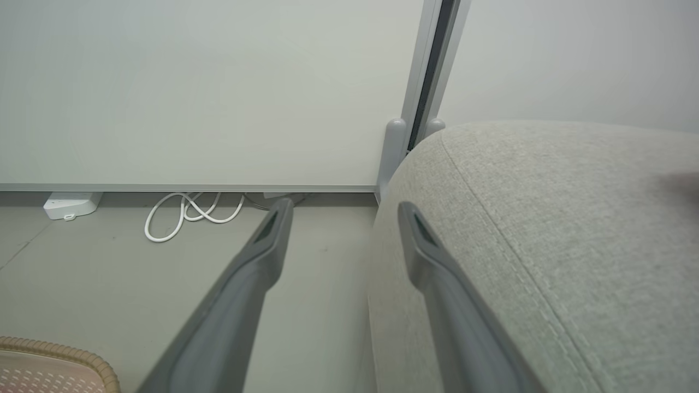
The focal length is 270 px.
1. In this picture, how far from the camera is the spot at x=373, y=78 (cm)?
47.1cm
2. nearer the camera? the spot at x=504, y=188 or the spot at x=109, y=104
the spot at x=504, y=188
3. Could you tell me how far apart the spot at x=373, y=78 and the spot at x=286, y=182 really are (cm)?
27.8cm
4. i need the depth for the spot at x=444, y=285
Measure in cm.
7.1cm
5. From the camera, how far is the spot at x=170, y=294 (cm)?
45.2cm
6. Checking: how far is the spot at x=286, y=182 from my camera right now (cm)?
58.8cm
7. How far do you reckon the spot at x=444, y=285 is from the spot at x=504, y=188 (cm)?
13.0cm
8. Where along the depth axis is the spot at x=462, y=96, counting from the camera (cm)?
51.4cm
